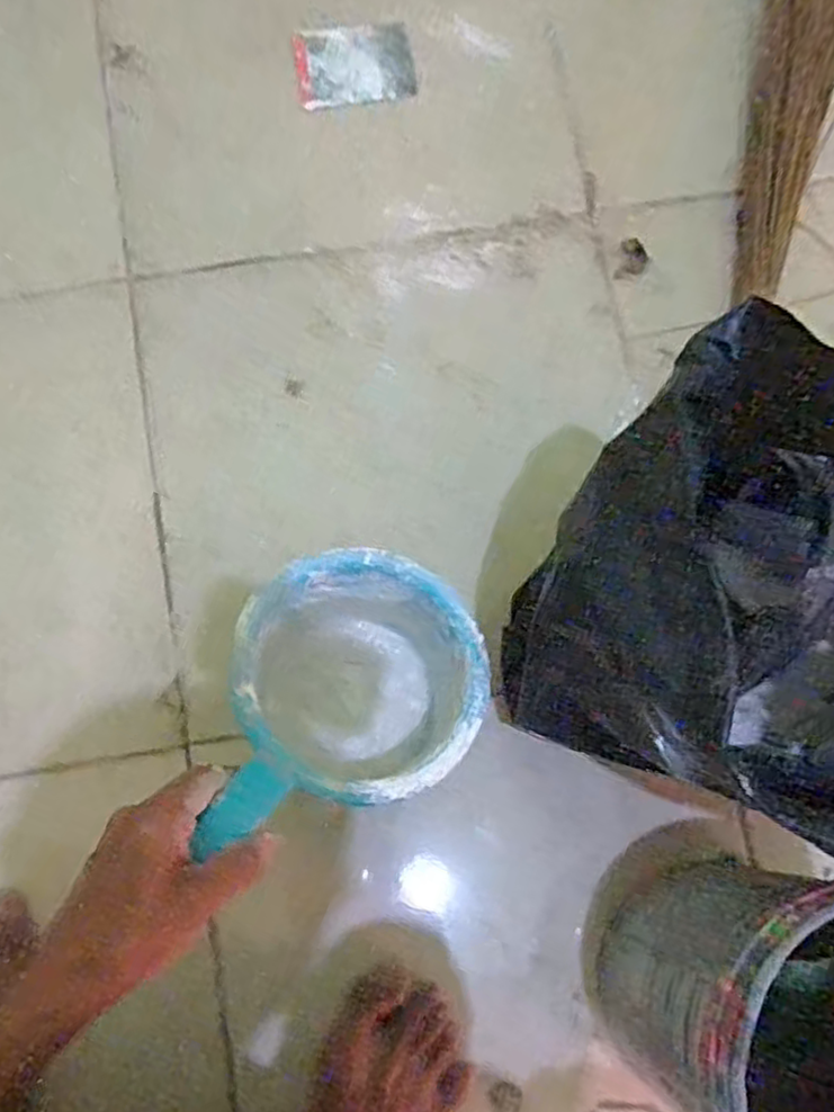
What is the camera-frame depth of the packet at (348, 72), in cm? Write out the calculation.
Edges: (294, 68), (416, 68)
Actual size across the view ≈ 10.7 cm
Size in the image = 416 − 294 = 122 px
Focal length ≈ 760 px
Depth = focal length × actual size / size in the image = 760 × 10.7 / 122 = 66.7 cm
